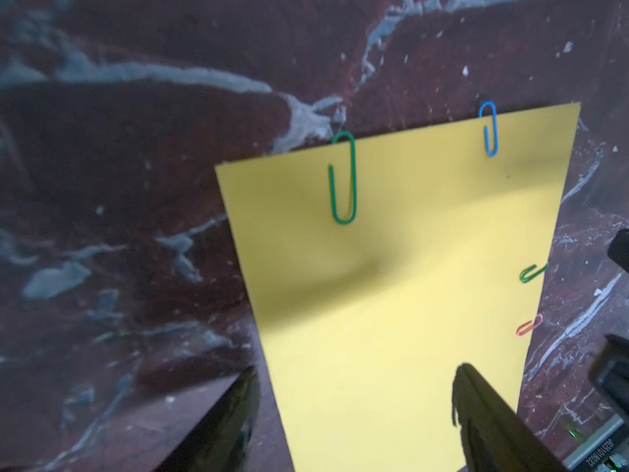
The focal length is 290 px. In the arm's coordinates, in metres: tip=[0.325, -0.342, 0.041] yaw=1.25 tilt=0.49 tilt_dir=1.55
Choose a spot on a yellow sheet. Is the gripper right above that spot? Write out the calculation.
Yellow sheet: at (392, 291)
Going straight down, the gripper lands at: (334, 333)
Offset right in the image ≈ 0.026 m
Offset up in the image ≈ 0.011 m
Image right, in the arm's axes = (cos(yaw), sin(yaw)) = (cos(1.25), sin(1.25)) = (0.315, 0.949)
Image up, in the arm's axes = (-sin(yaw), cos(yaw)) = (-0.949, 0.315)
Move = offset right · image right + offset up · image up = 0.026 · (0.315, 0.949) + 0.011 · (-0.949, 0.315) = (-0.002, 0.028) m
New position = tip + move = (0.325, -0.342) + (-0.002, 0.028) = (0.323, -0.314) m
Distance to move = √((-0.002)² + 0.028²) = 0.028 m
Lined up (within 0.02 m)? 0.028 ≥ 0.02, so no
